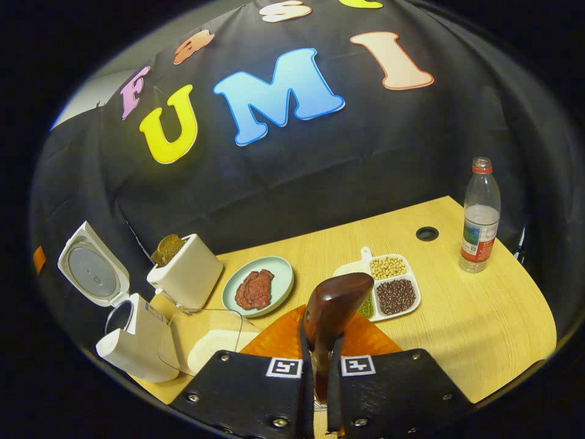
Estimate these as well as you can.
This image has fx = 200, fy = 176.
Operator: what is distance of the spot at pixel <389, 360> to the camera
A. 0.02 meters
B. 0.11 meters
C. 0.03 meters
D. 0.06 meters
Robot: D.
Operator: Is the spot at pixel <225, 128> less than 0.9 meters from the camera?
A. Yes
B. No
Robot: A.
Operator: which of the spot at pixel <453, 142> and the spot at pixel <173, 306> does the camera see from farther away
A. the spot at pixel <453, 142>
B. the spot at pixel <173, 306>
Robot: B.
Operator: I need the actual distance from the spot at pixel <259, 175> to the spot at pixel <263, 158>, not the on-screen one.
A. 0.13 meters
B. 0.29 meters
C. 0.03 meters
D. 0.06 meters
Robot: D.
